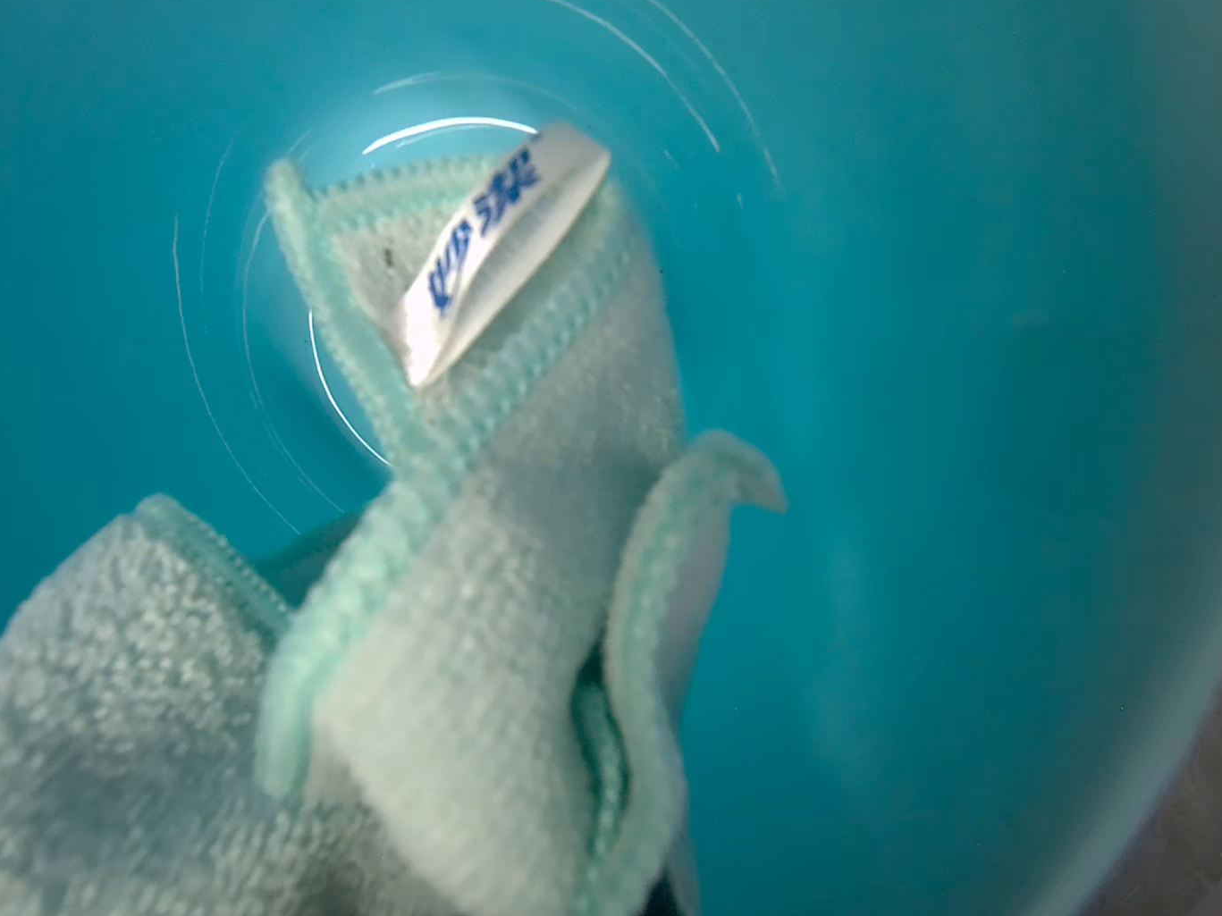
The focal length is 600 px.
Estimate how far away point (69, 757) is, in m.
0.07
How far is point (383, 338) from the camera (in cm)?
6.9
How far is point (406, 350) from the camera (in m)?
0.07
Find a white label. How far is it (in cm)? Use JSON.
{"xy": [516, 215], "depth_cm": 7.1}
